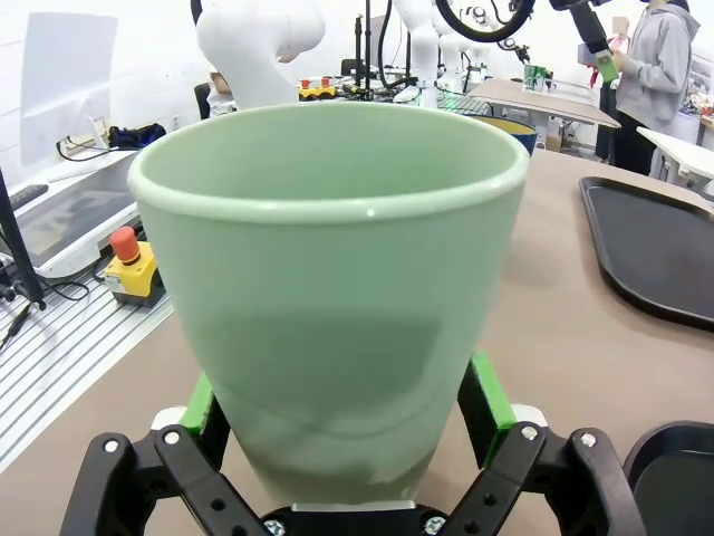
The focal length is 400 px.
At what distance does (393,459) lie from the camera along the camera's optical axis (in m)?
0.094

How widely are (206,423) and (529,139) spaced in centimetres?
29.4

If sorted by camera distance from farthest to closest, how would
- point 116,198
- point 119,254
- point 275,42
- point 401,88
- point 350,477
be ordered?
point 401,88, point 116,198, point 275,42, point 119,254, point 350,477

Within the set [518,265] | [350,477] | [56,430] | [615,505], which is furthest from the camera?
[518,265]

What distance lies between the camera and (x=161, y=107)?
2470mm

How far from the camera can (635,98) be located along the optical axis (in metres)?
1.211

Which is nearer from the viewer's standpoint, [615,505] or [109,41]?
[615,505]

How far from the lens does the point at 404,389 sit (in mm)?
77

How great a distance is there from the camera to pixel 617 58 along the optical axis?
3.855 ft

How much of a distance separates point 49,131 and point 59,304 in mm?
548

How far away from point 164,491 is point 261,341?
62 mm

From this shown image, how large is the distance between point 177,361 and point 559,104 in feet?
5.695

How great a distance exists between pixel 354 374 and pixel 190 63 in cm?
325.0

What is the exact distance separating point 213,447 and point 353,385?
0.056 meters

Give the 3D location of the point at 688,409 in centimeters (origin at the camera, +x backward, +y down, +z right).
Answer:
(-19.4, 8.8, 22.2)

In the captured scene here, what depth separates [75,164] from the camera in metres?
0.946

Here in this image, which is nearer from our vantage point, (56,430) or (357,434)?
(357,434)

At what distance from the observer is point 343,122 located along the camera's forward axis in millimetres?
119

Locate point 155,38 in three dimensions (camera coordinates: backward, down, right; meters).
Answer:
(-2.184, -1.652, -1.399)

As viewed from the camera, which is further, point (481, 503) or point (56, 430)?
point (56, 430)

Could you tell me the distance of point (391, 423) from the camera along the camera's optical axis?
3.29 inches

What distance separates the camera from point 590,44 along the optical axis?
1.171ft

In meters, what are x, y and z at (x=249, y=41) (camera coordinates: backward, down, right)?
(-0.516, -0.353, -0.163)
